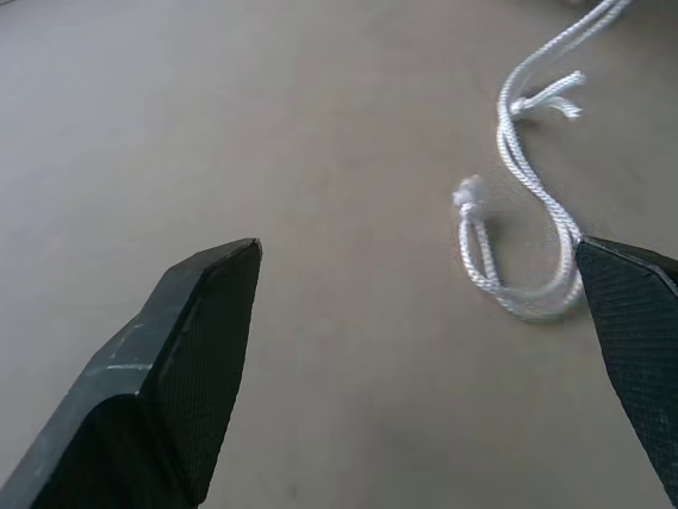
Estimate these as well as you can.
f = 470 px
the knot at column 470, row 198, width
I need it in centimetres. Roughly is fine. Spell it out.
One centimetre.
